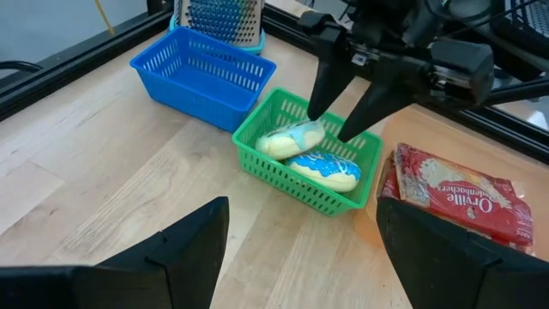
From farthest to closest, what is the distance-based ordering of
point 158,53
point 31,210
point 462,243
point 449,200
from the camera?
point 158,53
point 449,200
point 31,210
point 462,243

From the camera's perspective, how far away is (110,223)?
267 mm

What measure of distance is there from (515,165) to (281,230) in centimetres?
33.4

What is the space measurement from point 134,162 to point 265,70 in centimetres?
20.9

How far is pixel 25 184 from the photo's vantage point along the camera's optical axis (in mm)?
271

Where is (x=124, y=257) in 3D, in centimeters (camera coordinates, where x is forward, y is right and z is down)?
(6.2, -3.4, 2.2)

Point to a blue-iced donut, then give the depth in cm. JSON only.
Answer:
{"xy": [323, 170], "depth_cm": 28.5}

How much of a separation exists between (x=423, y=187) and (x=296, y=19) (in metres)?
0.41

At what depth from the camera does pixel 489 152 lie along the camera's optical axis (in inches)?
14.79

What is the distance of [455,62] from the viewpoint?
18.0cm

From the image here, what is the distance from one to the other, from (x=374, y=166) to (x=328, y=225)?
84 millimetres

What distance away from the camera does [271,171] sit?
301 millimetres

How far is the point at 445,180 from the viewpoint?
0.34 m

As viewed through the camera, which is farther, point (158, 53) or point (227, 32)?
point (227, 32)

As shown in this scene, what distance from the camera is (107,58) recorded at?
392 mm

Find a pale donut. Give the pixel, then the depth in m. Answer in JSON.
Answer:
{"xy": [290, 140], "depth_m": 0.294}

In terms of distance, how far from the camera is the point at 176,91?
33.1cm

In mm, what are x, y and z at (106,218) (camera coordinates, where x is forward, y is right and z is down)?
(269, -166, 60)

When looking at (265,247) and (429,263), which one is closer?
(429,263)
